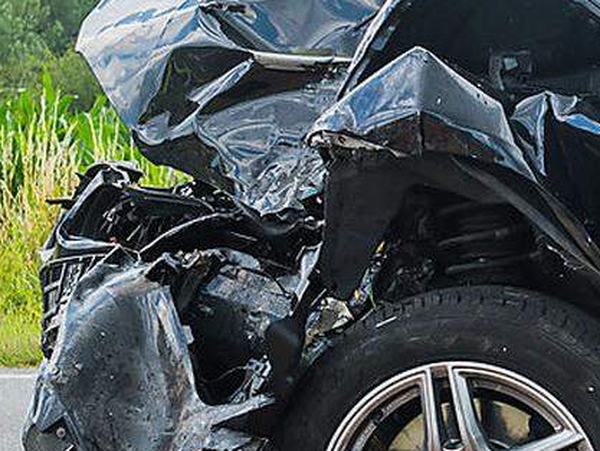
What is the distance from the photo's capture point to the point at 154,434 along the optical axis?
4.53m

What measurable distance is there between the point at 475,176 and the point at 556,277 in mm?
342

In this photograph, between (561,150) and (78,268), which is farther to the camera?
(78,268)

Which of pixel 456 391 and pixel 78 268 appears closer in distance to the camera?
pixel 456 391

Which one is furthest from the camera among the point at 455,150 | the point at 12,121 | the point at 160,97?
the point at 12,121

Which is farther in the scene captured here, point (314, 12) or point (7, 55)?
point (7, 55)

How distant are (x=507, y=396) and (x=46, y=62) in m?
36.9

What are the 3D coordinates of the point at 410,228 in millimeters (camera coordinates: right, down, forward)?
(260, 7, 4528)

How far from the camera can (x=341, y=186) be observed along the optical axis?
438cm

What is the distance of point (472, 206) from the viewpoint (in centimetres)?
448

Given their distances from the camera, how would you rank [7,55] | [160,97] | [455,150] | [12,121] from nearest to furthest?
[455,150] < [160,97] < [12,121] < [7,55]

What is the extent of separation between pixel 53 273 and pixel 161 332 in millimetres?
803

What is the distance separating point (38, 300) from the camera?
40.7 ft

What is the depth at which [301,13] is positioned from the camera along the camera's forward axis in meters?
5.20

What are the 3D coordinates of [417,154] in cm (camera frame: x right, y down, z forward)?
(26, -15, 425)

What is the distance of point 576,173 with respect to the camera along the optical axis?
14.0 feet

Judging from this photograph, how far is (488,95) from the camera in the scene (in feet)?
14.4

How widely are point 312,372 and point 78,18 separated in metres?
45.8

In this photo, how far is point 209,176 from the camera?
5.04m

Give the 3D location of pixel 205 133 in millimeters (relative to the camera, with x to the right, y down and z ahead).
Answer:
(-248, -240, 5031)

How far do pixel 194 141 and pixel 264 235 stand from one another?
0.37 metres

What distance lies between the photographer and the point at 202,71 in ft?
16.8

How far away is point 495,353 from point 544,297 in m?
0.19
